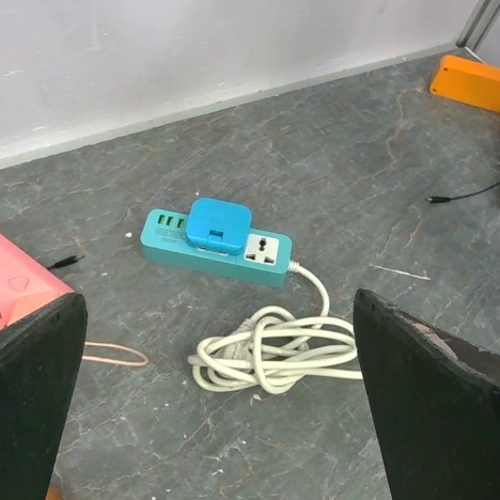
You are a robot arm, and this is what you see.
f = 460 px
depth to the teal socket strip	18.8 in
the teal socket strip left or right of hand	right
